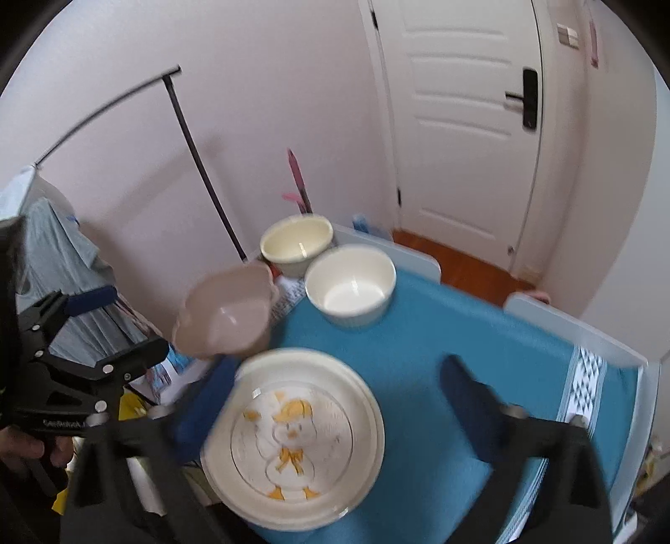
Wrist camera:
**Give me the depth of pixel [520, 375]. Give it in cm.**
Around 23.3 centimetres

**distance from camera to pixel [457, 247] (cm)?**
Around 128.9 centimetres

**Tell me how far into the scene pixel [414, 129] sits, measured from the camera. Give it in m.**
Around 0.994 metres

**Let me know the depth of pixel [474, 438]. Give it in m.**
Around 0.073 metres

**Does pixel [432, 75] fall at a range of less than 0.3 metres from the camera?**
No

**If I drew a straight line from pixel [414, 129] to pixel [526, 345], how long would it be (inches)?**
Around 42.6 inches

